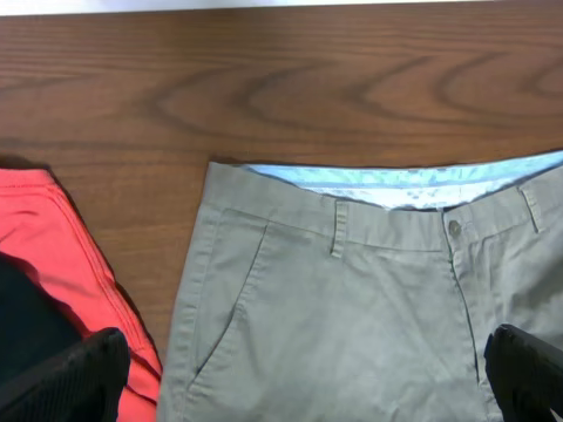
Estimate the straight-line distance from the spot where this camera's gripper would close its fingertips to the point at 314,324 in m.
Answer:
0.253

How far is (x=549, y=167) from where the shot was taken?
379 millimetres

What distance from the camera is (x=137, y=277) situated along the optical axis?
0.337 meters

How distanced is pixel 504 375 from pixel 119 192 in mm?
334

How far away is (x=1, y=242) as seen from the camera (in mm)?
322

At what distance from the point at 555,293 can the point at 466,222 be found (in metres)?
0.114

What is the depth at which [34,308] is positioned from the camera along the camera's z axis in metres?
0.311

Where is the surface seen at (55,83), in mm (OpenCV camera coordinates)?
(-206, -117, 362)

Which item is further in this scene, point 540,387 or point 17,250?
point 17,250

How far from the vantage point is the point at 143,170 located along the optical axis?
0.353m

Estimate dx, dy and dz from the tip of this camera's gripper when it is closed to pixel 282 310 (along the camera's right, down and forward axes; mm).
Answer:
(-5, 54, 244)

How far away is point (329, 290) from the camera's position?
0.344 metres

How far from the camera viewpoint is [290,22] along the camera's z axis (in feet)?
1.271

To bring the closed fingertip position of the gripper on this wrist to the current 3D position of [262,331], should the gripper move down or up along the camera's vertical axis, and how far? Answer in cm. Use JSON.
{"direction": "down", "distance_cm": 7.1}

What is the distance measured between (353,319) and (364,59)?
25.9 cm

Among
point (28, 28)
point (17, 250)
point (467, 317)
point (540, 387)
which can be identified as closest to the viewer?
point (540, 387)

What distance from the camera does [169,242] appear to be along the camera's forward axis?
34.4 cm

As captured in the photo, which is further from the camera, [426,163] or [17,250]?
[426,163]

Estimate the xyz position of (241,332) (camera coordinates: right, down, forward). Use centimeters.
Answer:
(-3.5, 10.5, 33.4)

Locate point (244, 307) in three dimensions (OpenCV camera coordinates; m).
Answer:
(-0.032, 0.085, 0.337)

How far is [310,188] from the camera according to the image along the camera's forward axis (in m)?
0.359

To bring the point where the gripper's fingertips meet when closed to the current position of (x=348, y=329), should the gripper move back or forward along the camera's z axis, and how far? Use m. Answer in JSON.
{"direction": "forward", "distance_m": 0.244}

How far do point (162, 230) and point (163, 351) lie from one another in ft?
0.337

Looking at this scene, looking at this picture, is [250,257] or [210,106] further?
[210,106]

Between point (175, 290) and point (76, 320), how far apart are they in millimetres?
78

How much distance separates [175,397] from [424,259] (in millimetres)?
251

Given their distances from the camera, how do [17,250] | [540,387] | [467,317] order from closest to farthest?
[540,387], [17,250], [467,317]
